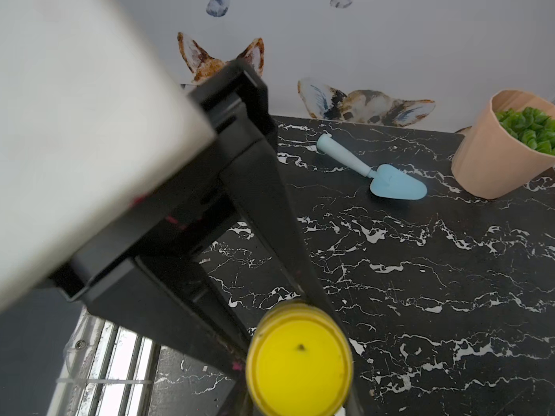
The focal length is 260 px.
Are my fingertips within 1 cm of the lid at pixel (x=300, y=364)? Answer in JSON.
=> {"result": false}
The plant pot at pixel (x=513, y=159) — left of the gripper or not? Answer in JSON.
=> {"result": false}
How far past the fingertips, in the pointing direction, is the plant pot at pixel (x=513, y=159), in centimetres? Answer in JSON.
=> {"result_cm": 32.4}
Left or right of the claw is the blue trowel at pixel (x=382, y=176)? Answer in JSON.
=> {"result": "right"}
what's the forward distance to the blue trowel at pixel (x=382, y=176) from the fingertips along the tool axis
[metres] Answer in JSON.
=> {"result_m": 0.381}
